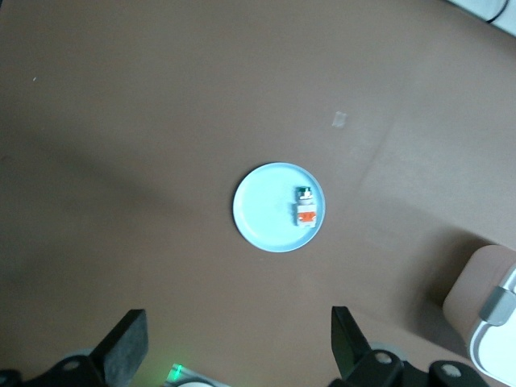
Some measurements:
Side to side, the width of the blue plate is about 7.4 in.
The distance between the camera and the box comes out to 20.4 in.
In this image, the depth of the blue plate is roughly 25.4 in.
